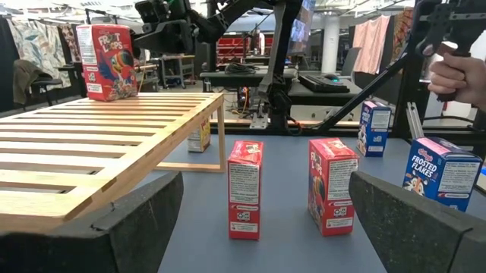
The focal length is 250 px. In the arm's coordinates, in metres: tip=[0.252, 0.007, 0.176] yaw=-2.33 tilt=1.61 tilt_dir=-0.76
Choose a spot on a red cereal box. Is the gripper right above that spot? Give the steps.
Red cereal box: pixel (105, 42)
Where the gripper would land: below the picture
Offset right in the picture ≈ -0.234 m
Offset up in the picture ≈ 0.321 m
Picture right, in the arm's axes = (cos(yaw), sin(yaw)) = (cos(-2.33), sin(-2.33)) = (-0.688, -0.725)
Picture up, in the arm's axes = (-sin(yaw), cos(yaw)) = (0.725, -0.688)
Move = offset right · picture right + offset up · picture up = -0.234 · (-0.688, -0.725) + 0.321 · (0.725, -0.688) = (0.394, -0.051) m
Goal = tip + move = (0.252, 0.007) + (0.394, -0.051) = (0.646, -0.044) m
Length of the move = √(0.394² + (-0.051)²) = 0.397 m
Lined up (within 0.02 m)? 0.397 ≥ 0.02, so no
